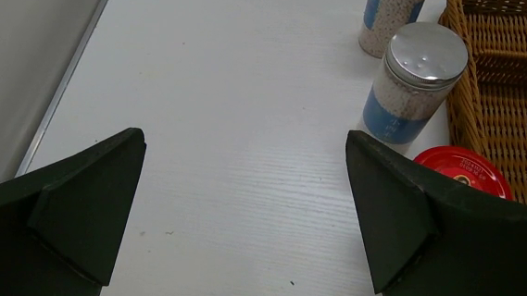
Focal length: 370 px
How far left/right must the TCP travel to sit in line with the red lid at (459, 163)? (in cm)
Maybe 14.0 centimetres to the right.
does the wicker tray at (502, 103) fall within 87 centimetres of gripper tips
Yes.
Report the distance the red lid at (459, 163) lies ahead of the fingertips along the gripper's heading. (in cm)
Around 3.7 centimetres to go.
